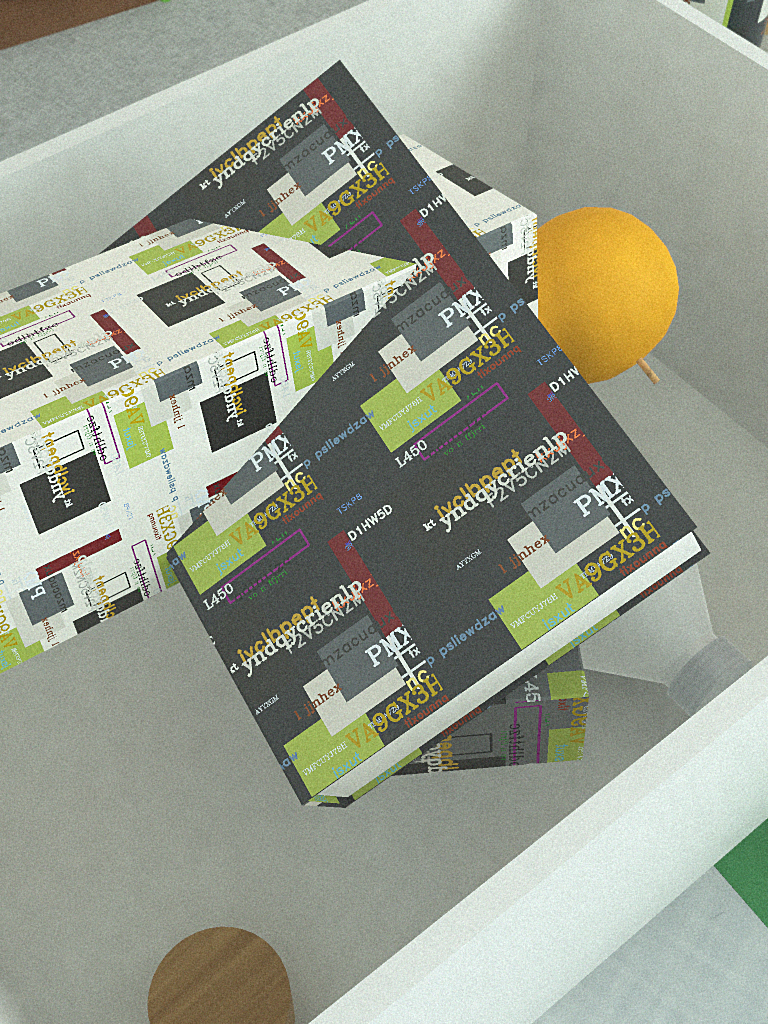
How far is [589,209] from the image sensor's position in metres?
0.431

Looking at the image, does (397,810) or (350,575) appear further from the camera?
(397,810)

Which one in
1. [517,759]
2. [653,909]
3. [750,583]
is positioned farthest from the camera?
[750,583]

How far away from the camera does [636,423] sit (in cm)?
58.2

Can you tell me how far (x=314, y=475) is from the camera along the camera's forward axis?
0.360m

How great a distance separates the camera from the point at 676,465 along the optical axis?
568 mm

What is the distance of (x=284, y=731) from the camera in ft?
1.130

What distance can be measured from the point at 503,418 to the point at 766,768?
0.142 m

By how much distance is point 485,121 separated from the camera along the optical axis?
0.573 meters

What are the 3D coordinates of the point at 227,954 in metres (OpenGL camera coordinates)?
(-0.051, -0.144, -0.409)

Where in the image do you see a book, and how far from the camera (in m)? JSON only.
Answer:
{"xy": [407, 474], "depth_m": 0.350}

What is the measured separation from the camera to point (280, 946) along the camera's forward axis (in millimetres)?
440

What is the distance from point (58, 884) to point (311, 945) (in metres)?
0.094

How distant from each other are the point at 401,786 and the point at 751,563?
18.1cm

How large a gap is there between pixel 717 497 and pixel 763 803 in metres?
0.162

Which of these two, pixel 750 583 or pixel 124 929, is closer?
pixel 124 929

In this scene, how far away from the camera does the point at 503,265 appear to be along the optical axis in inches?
15.12

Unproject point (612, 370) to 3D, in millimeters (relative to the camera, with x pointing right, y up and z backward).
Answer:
(79, 49, -435)
